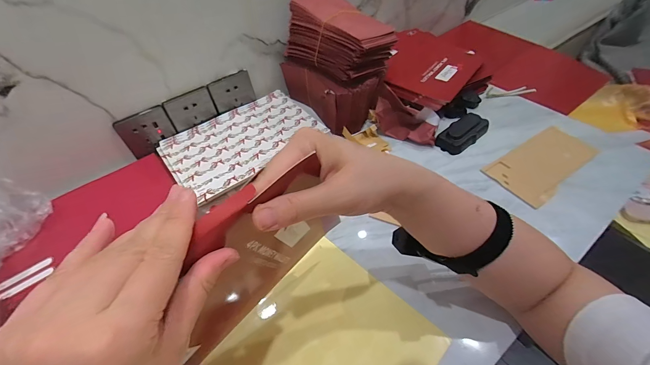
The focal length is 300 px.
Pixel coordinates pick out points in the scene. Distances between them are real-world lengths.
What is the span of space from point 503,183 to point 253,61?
504 mm

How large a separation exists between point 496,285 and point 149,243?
1.080 feet

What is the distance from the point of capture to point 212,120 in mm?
599

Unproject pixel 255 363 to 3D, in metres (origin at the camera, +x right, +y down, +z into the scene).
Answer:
(-0.078, 0.204, 0.339)

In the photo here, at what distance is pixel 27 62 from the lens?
1.335ft

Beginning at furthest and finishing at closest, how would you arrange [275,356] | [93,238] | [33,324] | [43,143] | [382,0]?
[382,0] > [43,143] > [275,356] > [93,238] > [33,324]

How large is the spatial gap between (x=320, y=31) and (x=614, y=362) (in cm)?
53.8

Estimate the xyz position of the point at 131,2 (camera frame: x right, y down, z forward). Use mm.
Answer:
(-280, -261, 436)

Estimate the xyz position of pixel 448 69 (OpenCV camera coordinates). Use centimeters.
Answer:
(26.0, -23.8, 63.2)

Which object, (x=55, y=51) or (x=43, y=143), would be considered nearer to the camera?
(x=55, y=51)

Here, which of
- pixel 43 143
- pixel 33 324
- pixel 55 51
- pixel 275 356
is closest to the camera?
pixel 33 324

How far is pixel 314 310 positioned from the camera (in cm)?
37.2

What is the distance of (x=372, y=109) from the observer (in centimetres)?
58.9

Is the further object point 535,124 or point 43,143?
point 535,124

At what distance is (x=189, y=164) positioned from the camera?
1.698ft

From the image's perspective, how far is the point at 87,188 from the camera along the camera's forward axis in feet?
1.72

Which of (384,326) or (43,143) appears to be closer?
(384,326)

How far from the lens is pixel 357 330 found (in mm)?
353

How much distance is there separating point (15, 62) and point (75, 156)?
0.15 metres

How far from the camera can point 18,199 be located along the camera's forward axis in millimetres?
440

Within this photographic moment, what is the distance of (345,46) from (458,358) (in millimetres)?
455

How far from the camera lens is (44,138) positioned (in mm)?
461

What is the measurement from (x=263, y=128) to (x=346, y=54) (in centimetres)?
20.1
